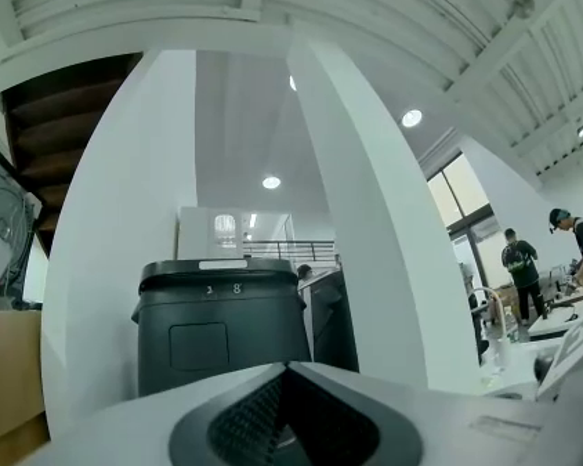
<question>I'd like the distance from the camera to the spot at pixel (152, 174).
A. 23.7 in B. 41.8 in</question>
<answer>B</answer>
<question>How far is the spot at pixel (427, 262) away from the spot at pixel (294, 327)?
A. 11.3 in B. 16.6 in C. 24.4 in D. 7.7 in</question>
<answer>B</answer>
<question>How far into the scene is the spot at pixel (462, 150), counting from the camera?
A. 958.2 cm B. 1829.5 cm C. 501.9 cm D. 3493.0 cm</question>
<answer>C</answer>
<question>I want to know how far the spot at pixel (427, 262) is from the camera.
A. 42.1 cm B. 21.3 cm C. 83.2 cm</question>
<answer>A</answer>
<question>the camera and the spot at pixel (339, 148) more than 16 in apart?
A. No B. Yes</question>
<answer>B</answer>
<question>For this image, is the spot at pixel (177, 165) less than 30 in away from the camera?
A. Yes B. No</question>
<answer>B</answer>
